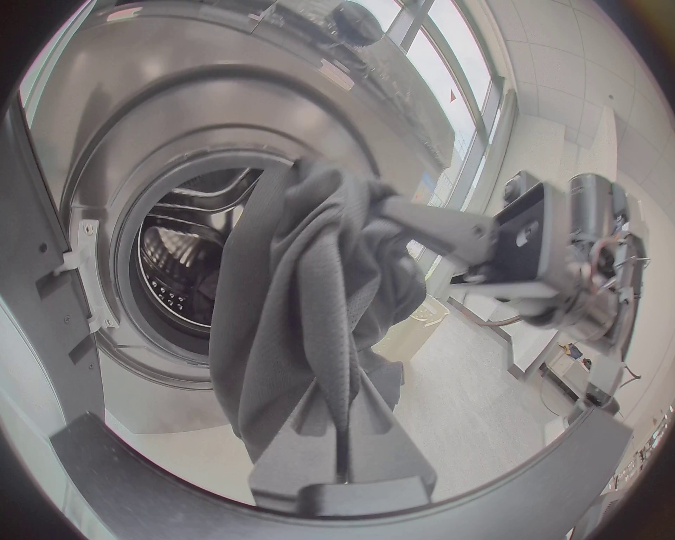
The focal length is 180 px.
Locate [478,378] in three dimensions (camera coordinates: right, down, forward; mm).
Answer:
(929, 719, 903)

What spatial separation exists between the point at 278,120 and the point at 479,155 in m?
2.415

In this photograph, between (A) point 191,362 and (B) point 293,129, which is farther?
(A) point 191,362

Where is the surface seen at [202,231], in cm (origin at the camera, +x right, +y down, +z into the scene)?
(-32.1, -9.2, 37.2)

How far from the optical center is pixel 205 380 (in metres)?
0.249

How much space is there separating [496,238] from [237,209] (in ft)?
1.542

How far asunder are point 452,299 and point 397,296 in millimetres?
2536

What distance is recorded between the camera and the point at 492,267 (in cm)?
9.1

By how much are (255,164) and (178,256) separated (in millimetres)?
404

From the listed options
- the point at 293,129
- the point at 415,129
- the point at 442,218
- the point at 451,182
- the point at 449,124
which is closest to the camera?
the point at 442,218

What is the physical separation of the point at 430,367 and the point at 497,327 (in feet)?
6.134

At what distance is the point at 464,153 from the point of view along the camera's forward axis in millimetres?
1450

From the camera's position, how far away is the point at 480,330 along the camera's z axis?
1737 mm

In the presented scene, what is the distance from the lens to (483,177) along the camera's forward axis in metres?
1.568

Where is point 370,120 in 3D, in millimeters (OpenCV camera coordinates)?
(38, -174, 174)

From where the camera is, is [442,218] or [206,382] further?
[206,382]

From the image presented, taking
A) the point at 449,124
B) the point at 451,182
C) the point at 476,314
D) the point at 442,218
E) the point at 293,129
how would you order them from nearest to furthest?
the point at 442,218 → the point at 293,129 → the point at 449,124 → the point at 451,182 → the point at 476,314

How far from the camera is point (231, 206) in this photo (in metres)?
0.379

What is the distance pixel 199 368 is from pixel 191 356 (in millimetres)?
36

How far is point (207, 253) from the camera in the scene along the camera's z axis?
0.417m

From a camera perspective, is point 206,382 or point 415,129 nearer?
point 415,129

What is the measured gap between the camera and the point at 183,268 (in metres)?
0.398

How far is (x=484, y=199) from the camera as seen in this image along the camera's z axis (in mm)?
1632
